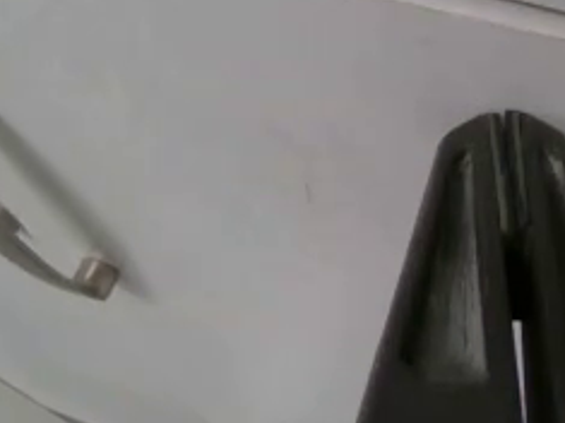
Checking: how far is point [400, 44] from my camera right now? Roughly is fine. Don't use digits. Five inches.
Along the viewing direction, how far away is point [347, 82]? Roughly is fine. Don't use digits. Five inches.
Depth estimate for point [102, 63], please. Roughly is fine. Don't use digits. Seven inches.
Find the distance between point [61, 75] and the camera. Roughly is fine. Don't use digits. Seven inches.
What's the z-distance of point [135, 138] from the camera? Roughly is fine. Don't use digits. Eight inches.
Guess how far point [318, 152] is from the lens. Roughly is fine. Don't use digits. Six inches.
Is point [412, 18] in excess of 8 inches from the lens? No.
